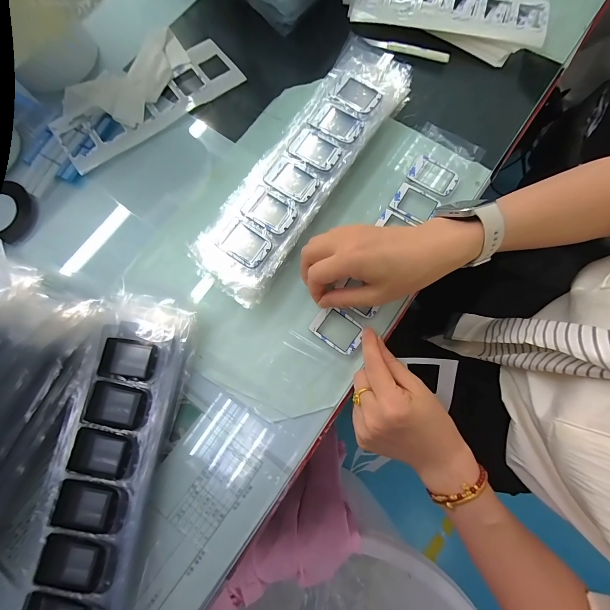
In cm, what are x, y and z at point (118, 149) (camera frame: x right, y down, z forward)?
(-22.9, -19.1, 35.4)

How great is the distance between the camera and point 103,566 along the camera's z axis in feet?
0.762

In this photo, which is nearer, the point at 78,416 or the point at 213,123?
the point at 78,416

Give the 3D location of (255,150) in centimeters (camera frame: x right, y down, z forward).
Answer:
(-6.1, -19.0, 35.5)

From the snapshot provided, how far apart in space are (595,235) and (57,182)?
58.7 centimetres

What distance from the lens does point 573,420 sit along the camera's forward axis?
201 mm

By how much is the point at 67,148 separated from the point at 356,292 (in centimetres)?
38.8

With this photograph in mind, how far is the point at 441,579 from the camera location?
0.408 metres

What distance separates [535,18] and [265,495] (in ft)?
2.042

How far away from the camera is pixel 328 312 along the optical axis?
293 mm

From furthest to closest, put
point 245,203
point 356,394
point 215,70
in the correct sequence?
1. point 215,70
2. point 245,203
3. point 356,394

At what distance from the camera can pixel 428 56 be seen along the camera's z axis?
14.28 inches

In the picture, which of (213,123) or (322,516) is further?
(322,516)

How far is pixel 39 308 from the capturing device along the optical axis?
0.733ft

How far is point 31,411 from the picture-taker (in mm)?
248

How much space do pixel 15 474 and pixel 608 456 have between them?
45.4cm

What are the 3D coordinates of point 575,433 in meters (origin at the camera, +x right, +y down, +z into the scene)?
(0.185, 0.088, 0.196)

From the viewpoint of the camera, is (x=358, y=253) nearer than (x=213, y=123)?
Yes

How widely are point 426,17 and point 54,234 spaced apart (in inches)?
20.39

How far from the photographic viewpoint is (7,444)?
24.2 cm

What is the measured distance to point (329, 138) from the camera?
0.304 metres

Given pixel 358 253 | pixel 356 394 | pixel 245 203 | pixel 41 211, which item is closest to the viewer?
pixel 358 253

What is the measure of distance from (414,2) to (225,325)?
461mm
